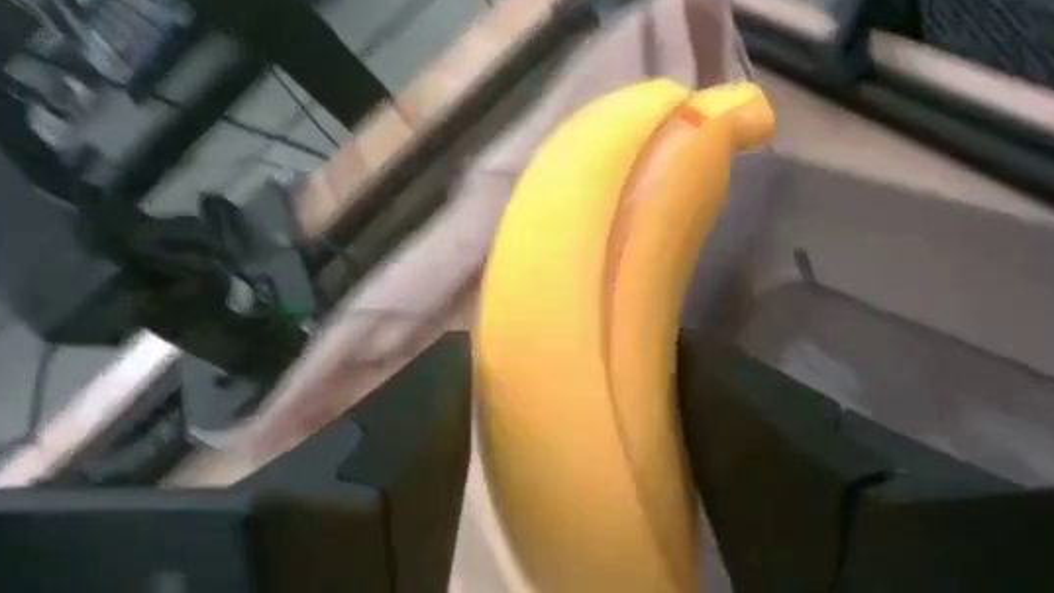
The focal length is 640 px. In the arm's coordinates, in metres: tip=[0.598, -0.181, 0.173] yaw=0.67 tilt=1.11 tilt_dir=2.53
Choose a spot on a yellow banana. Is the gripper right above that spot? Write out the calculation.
Yellow banana: at (611, 338)
Where the gripper would land: (574, 353)
Gap right in the image ≈ 0.011 m
Gap up in the image ≈ -0.006 m (measured parallel to the ground, though from here the point appears above the landing spot)
Image right, in the arm's axes = (cos(yaw), sin(yaw)) = (cos(0.67), sin(0.67)) = (0.784, 0.621)
Image up, in the arm's axes = (-sin(yaw), cos(yaw)) = (-0.621, 0.784)
Move = gap right × image right + gap up × image up = 0.011 × (0.784, 0.621) + (-0.006) × (-0.621, 0.784) = (0.012, 0.002) m
Target = tip + move = (0.598, -0.181) + (0.012, 0.002) = (0.610, -0.179) m
Length of the move = √(0.012² + 0.002²) = 0.012 m
Lined up (within 0.02 m)? 0.012 < 0.02, so yes
